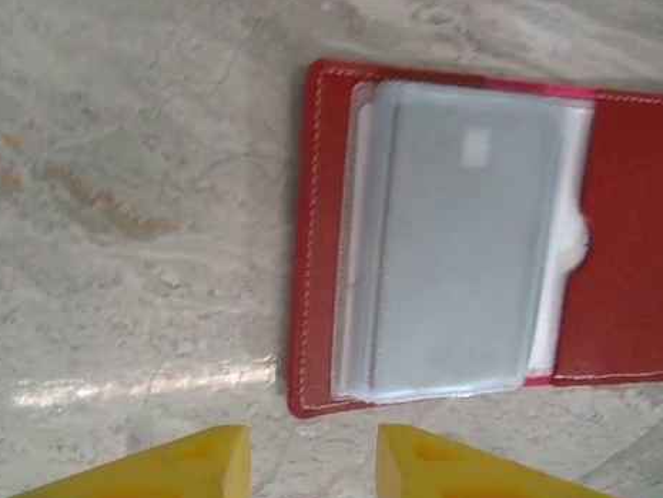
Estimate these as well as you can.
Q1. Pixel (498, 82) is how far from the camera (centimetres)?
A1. 17 cm.

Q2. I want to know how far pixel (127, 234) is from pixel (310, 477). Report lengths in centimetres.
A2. 10 cm.

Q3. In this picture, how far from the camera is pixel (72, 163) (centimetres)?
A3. 14 cm.

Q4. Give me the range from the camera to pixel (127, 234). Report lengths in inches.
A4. 6 in.

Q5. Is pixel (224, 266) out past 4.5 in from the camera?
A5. Yes.

